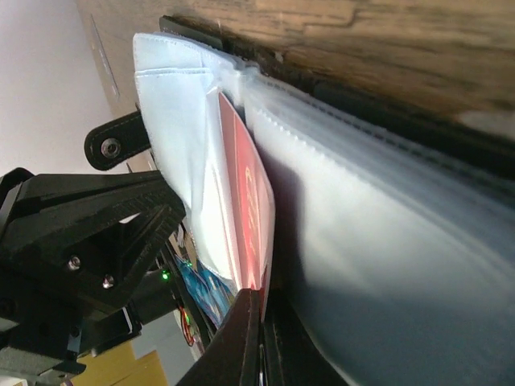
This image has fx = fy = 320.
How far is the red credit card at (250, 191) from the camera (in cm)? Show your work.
Real size ≈ 4.7 cm
Edges: (242, 121), (265, 308)
Size in pixels = √((265 − 242)² + (308 − 121)²) = 188 px
Depth = focal length × real size / size in pixels = 320 × 4.7 / 188 = 8.0 cm
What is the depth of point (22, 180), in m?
0.173
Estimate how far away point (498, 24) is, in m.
0.034
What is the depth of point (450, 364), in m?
0.050
